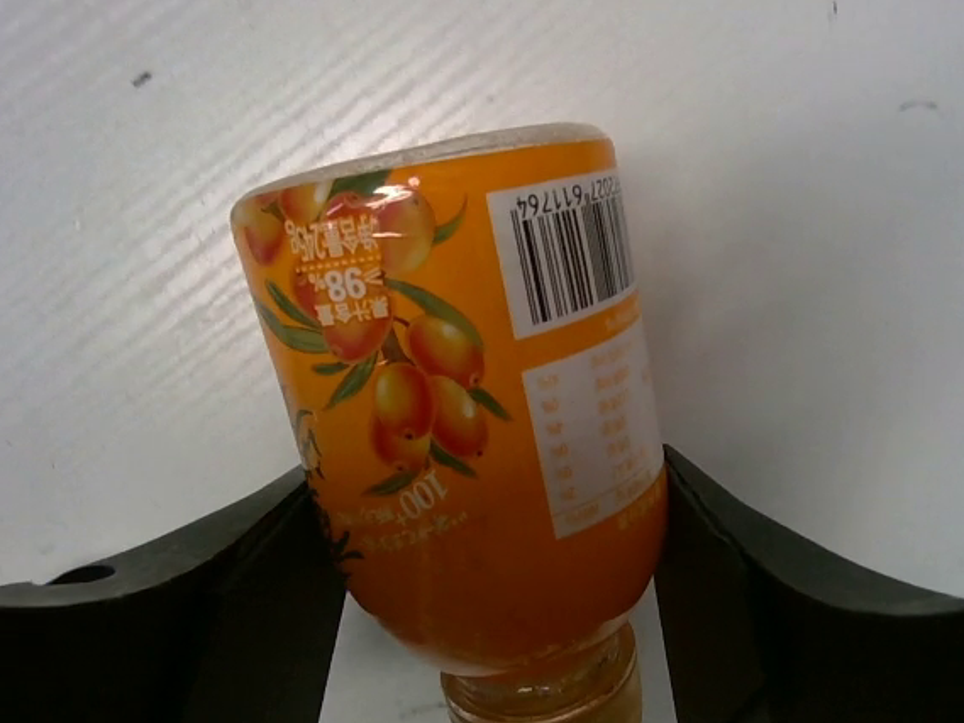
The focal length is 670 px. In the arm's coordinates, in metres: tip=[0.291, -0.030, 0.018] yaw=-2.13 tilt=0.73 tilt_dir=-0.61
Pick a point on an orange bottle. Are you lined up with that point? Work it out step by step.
Orange bottle: at (444, 295)
Spot straight below the gripper: (506, 459)
Gap right in the picture ≈ -0.009 m
Gap up in the picture ≈ 0.038 m
Picture right, in the arm's axes = (cos(yaw), sin(yaw)) = (cos(-2.13), sin(-2.13)) = (-0.531, -0.848)
Picture up, in the arm's axes = (-sin(yaw), cos(yaw)) = (0.848, -0.531)
Move = gap right × picture right + gap up × picture up = -0.009 × (-0.531, -0.848) + 0.038 × (0.848, -0.531) = (0.037, -0.013) m
Target = tip + move = (0.291, -0.030) + (0.037, -0.013) = (0.328, -0.043) m
Distance to move = √(0.037² + (-0.013)²) = 0.039 m
Lined up (within 0.02 m)? 0.039 ≥ 0.02, so no
